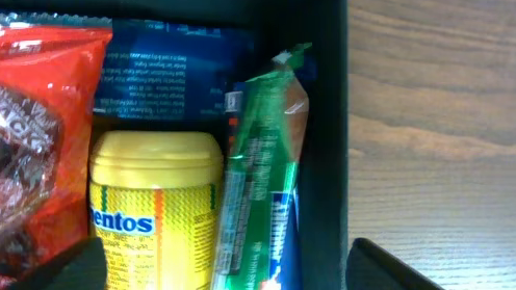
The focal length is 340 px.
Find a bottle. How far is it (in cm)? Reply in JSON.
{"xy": [156, 168], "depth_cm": 12.8}
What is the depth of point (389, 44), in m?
0.213
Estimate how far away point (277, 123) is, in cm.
12.9
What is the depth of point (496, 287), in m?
0.246
